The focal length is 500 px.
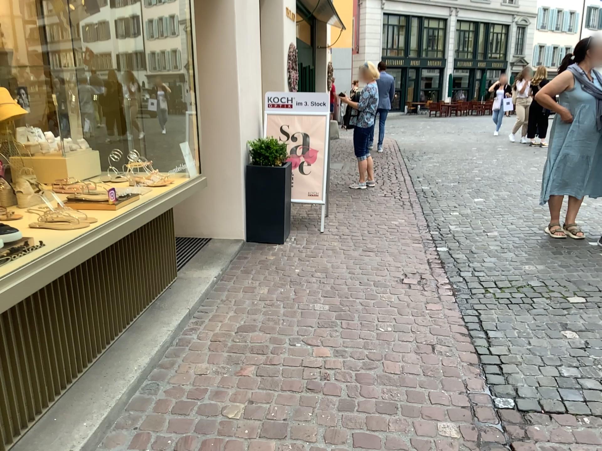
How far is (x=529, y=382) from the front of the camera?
243 cm

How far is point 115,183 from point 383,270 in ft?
6.90

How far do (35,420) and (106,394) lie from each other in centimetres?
29

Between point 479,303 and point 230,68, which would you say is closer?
point 479,303

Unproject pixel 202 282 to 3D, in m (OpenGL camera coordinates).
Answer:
(-0.65, -0.39, -3.47)

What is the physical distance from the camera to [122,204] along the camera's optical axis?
7.83 feet

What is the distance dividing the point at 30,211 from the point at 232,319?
1.41m

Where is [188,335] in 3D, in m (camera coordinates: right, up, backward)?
(-0.62, -0.63, -2.86)

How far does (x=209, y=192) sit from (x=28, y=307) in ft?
8.37

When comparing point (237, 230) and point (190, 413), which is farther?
point (237, 230)

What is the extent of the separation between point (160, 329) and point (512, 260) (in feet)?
9.28

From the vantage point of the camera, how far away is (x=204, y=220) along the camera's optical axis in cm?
448

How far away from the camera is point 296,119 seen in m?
4.93

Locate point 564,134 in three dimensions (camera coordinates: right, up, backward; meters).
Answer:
(2.31, 0.79, -4.30)

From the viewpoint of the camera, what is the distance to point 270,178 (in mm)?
4379

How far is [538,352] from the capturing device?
8.82ft

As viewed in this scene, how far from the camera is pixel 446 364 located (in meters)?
2.60

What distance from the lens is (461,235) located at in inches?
187

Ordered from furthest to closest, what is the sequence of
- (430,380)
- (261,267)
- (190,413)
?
(261,267)
(430,380)
(190,413)

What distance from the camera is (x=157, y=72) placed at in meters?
4.23

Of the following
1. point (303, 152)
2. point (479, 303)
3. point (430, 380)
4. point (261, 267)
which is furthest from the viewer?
point (303, 152)

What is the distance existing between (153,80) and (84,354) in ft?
8.78

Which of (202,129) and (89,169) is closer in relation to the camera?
(89,169)
